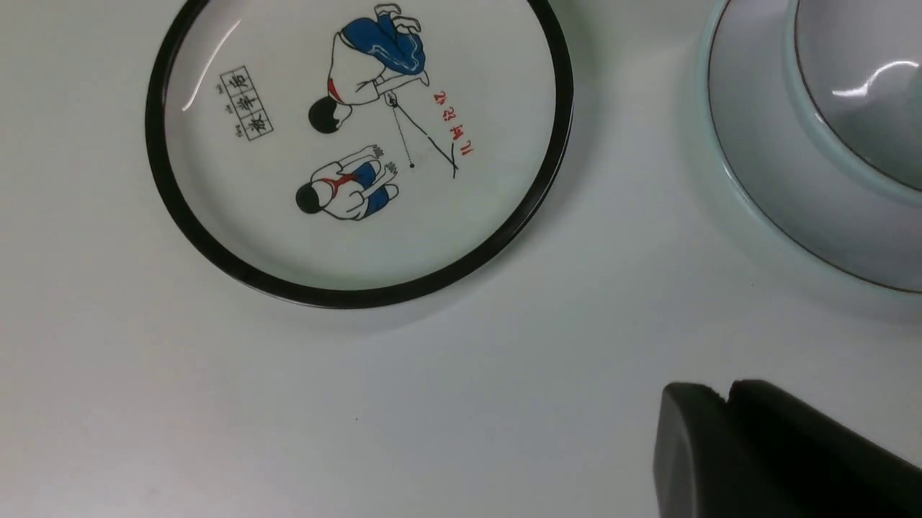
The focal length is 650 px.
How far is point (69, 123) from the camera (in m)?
0.316
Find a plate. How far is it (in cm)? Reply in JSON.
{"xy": [360, 119], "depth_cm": 30.2}
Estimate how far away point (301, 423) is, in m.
0.281
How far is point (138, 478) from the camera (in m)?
0.280
